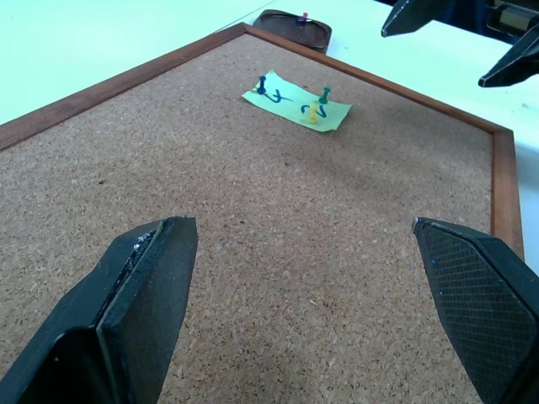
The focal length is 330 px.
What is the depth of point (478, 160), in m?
0.262
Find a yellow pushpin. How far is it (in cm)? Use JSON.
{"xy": [313, 107], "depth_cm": 26.6}
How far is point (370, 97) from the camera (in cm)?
30.2
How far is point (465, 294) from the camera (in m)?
0.077
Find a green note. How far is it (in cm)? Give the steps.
Pixel: (285, 100)
Edge pixels: (265, 89), (341, 121)
Size in the image = √((341 − 265)² + (121 − 89)²) = 82 px
Real size ≈ 6.7 cm
Depth = focal length × real size ÷ size in the image = 330 × 6.7 ÷ 82 = 27.0 cm
